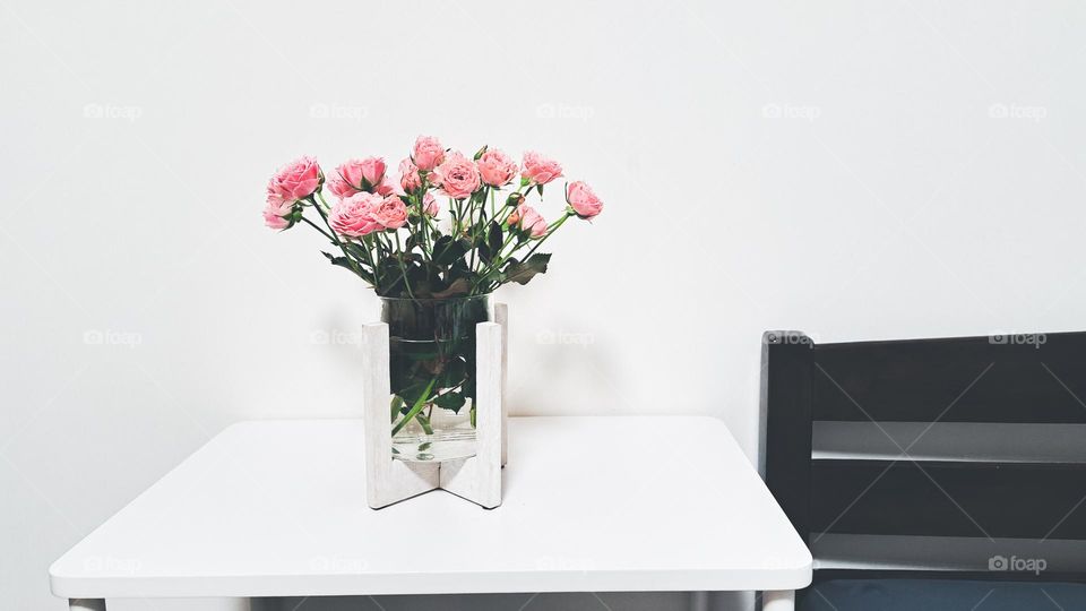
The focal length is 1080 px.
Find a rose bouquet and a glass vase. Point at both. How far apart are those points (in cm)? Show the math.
Rose bouquet: pixel (430, 263), depth ≈ 97.6 cm
Glass vase: pixel (433, 375), depth ≈ 97.0 cm
Gap in the image plane ≈ 10.0 cm
Depth gap = 97.6 − 97.0 = 0.6 cm
Total distance = √(gap in the image plane² + depth gap²) = √(10.0² + 0.6²) = 10.0 cm
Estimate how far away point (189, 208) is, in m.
1.186
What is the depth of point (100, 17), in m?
1.156
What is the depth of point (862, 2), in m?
1.169
